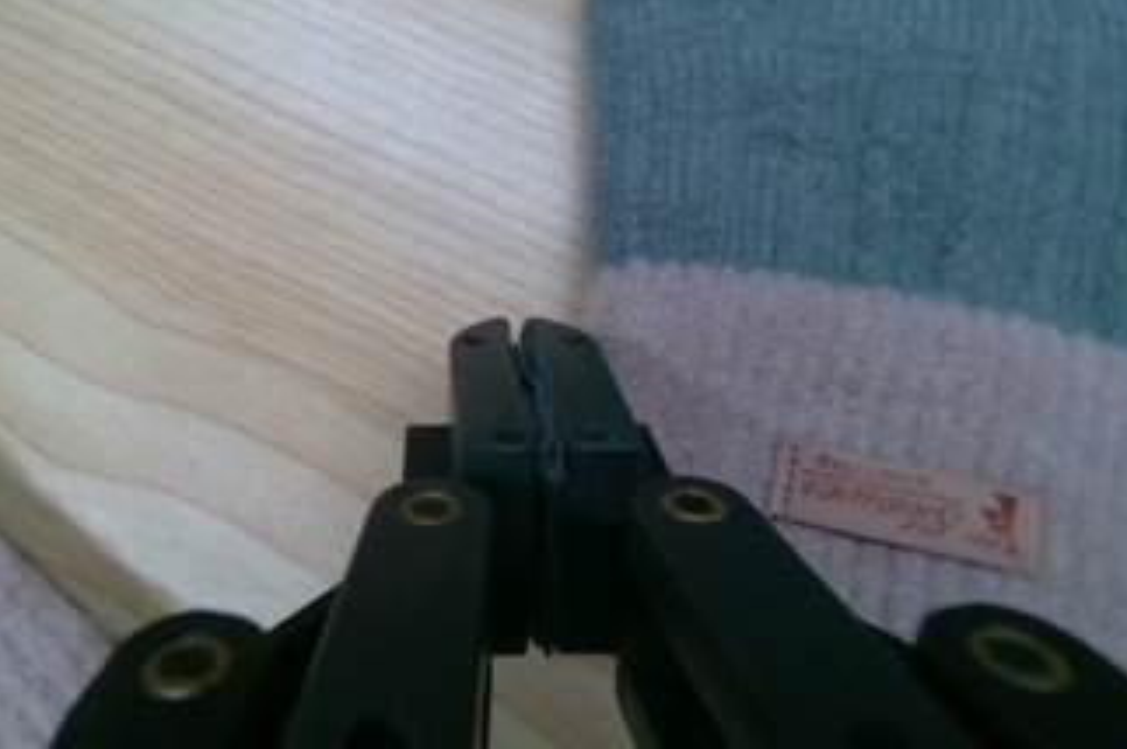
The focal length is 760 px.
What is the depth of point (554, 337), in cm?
9.3
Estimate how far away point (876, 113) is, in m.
0.104
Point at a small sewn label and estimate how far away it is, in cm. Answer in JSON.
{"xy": [957, 516], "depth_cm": 9.1}
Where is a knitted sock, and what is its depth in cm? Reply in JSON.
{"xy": [894, 82], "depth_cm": 10.4}
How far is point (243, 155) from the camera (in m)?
0.134
